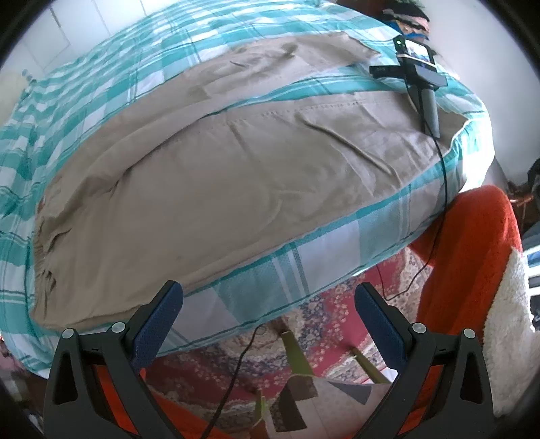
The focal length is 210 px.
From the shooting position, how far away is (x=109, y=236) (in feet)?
0.759

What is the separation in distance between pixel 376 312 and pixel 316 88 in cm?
35.4

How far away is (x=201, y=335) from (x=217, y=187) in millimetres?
184

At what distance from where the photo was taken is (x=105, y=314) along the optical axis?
176 mm

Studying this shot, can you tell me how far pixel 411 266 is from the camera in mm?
653

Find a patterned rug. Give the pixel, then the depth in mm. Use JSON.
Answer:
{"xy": [337, 310], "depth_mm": 626}

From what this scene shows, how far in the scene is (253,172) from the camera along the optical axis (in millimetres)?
239

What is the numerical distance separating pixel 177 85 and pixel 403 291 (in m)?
0.918

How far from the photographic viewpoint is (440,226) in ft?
0.906

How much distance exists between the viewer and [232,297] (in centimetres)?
20.8

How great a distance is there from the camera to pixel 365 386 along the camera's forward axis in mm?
177

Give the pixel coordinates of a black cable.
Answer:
[446,189]

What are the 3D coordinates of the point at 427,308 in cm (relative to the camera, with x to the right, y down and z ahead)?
(23.5, 12.6, 22.1)

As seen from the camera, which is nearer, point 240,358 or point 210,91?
point 210,91

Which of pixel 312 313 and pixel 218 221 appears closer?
pixel 218 221

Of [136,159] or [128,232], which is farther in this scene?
[136,159]

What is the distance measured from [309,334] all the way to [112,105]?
872 millimetres

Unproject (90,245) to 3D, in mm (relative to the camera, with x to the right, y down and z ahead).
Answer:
(-267, 33, 227)

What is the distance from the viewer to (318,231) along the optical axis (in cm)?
20.5
